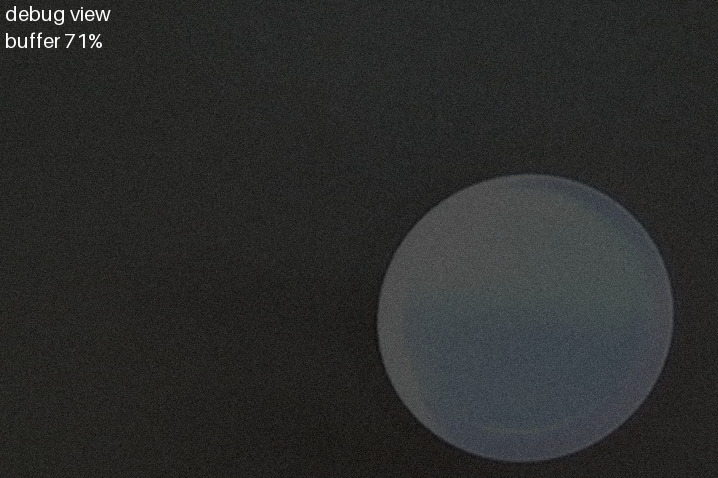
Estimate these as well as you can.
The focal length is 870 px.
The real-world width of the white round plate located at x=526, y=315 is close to 18.7cm.
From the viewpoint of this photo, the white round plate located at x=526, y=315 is 56.5cm away.
